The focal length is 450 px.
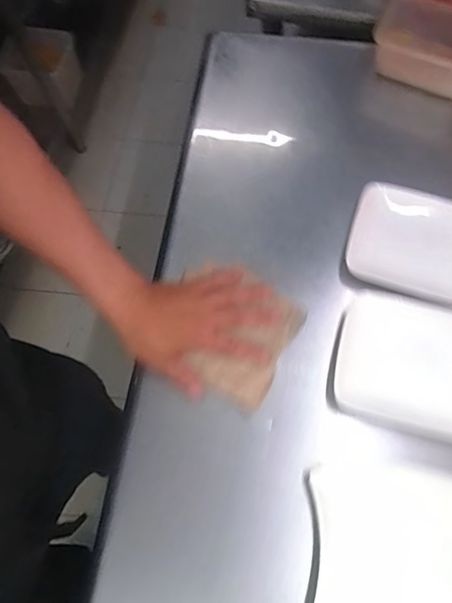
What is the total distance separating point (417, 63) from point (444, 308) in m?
0.360

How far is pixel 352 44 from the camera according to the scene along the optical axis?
0.673 m

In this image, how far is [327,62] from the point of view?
0.685m

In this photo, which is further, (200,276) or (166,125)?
(166,125)

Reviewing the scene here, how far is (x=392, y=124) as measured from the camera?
64.0 cm

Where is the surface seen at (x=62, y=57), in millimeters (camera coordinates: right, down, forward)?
(-482, -732, 1402)

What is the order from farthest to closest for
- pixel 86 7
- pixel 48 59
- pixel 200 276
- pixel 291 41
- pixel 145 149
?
pixel 86 7 → pixel 145 149 → pixel 48 59 → pixel 291 41 → pixel 200 276

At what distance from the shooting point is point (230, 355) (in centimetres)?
50.6

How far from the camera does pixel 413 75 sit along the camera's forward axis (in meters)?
0.617

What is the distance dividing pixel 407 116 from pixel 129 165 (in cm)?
112.1

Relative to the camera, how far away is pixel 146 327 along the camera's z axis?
49.5 cm

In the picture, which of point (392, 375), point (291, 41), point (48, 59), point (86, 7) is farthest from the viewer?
point (86, 7)

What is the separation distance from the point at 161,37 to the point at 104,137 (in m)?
0.521

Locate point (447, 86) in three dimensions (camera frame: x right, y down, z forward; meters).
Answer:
(0.315, -0.306, 0.602)

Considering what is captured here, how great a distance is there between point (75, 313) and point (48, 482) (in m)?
0.733

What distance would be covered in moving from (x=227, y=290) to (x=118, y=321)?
0.407 feet

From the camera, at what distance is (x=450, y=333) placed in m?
0.485

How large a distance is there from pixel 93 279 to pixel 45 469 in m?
0.354

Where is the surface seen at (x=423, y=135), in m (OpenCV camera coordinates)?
(0.281, -0.237, 0.610)

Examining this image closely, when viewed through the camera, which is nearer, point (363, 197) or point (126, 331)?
point (126, 331)

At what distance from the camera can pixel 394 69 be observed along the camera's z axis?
0.633 metres

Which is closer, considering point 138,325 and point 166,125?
point 138,325

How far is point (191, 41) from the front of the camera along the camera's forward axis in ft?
5.607
